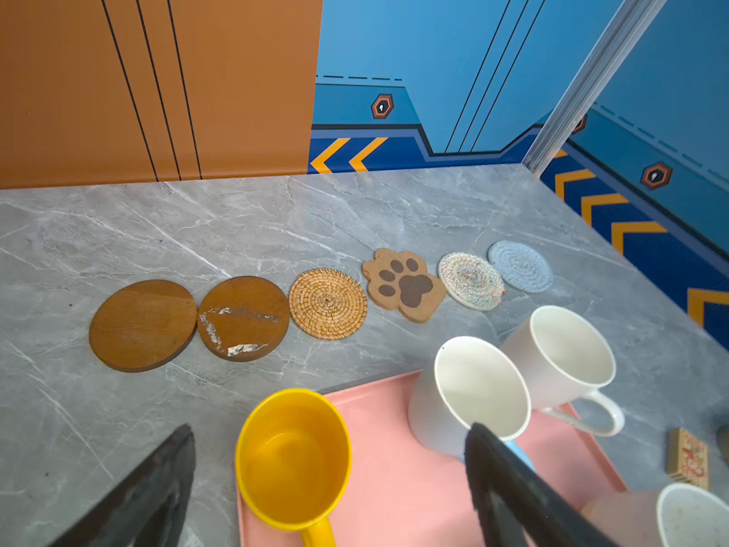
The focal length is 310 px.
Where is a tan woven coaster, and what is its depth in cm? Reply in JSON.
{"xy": [328, 299], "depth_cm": 41.6}
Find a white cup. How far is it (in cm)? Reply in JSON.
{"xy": [559, 352], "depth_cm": 34.0}
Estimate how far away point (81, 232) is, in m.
0.429
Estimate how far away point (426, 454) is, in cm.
31.8
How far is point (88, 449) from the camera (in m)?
0.281
